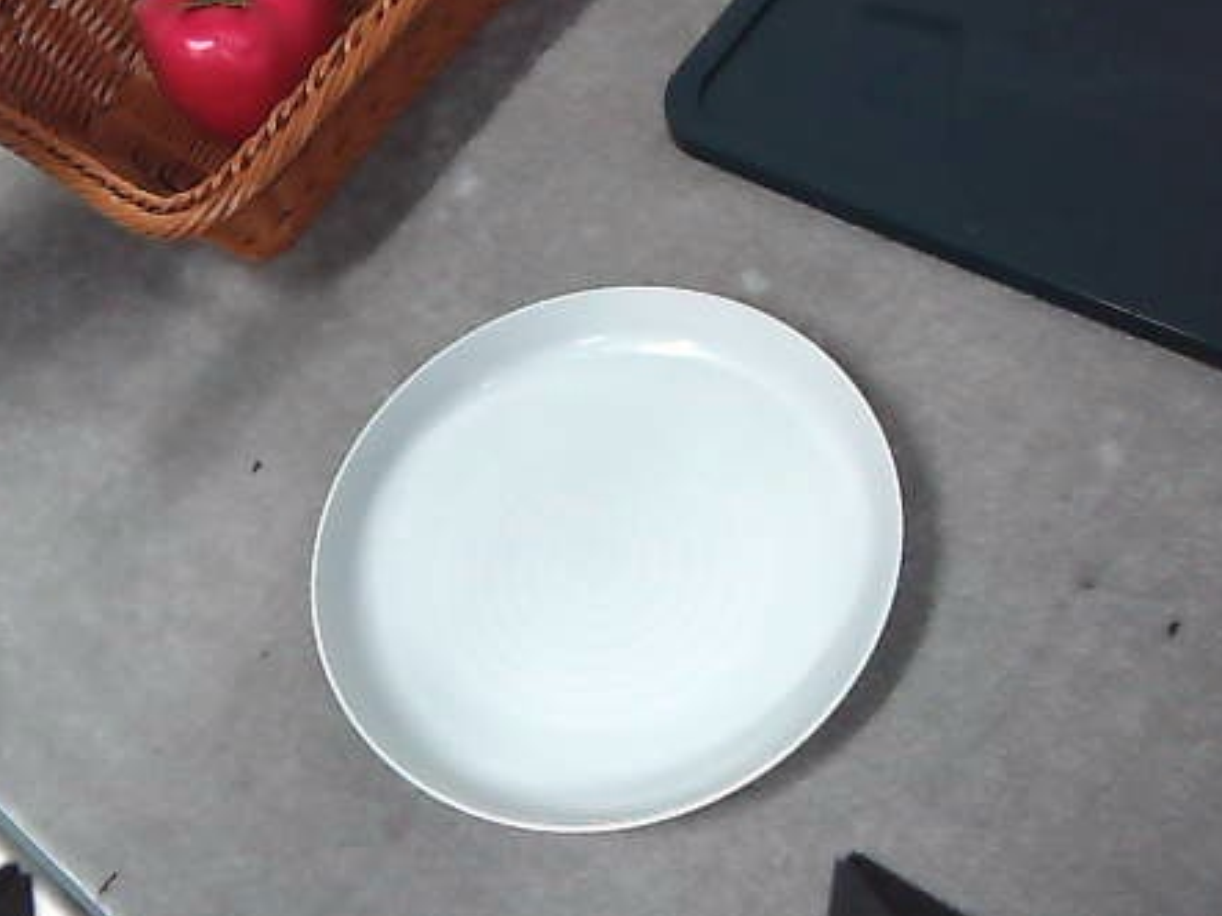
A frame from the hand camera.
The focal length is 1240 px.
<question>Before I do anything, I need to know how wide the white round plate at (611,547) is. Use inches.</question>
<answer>7.3</answer>
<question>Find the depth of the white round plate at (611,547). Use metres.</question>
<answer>0.399</answer>
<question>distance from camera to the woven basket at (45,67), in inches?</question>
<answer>21.9</answer>
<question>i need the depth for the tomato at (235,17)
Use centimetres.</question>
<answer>45.7</answer>
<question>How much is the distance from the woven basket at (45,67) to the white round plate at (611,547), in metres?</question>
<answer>0.354</answer>
